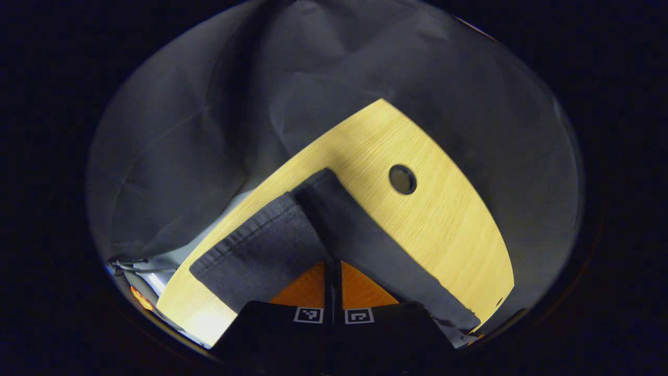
Operator: Say the depth of pixel (347, 284).
Robot: Approximately 99 millimetres.
Operator: dist pixel (329, 244) to pixel (353, 297)?
Robot: About 135 millimetres.
Operator: Give the 3D distance separating pixel (351, 297) and pixel (313, 293).
Robot: Just about 24 millimetres.
Operator: For this image, determine the depth of pixel (329, 244).
Robot: 214 millimetres or so.
Operator: Estimate depth: pixel (319, 303).
Robot: Maybe 73 millimetres.
Operator: Let me know the depth of pixel (310, 300).
Robot: Roughly 77 millimetres.
